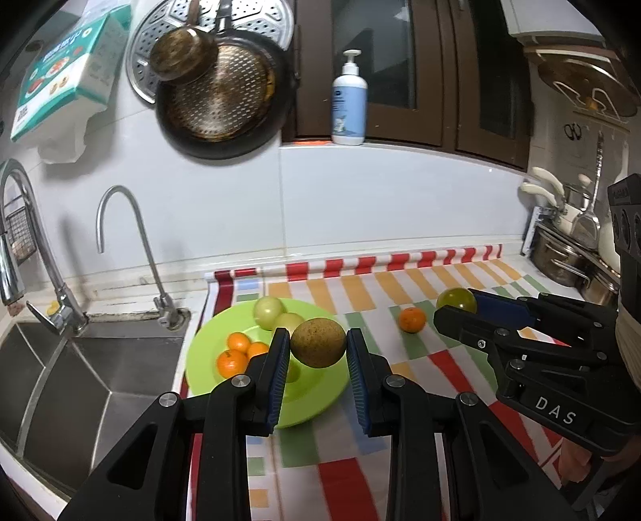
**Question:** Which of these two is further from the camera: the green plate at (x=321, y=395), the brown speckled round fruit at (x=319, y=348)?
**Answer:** the green plate

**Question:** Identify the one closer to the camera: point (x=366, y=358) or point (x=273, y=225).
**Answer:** Point (x=366, y=358) is nearer.

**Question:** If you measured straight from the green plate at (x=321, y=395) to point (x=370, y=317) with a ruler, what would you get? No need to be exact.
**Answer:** The distance is about 17 cm.

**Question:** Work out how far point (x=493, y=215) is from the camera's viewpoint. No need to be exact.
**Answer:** Its depth is about 51 cm.

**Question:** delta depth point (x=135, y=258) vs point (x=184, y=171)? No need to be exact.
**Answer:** About 6 cm further away.

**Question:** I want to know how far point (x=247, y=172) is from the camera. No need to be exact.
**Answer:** Its depth is about 37 cm.

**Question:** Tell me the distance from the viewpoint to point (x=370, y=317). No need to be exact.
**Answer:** Depth: 38 cm.

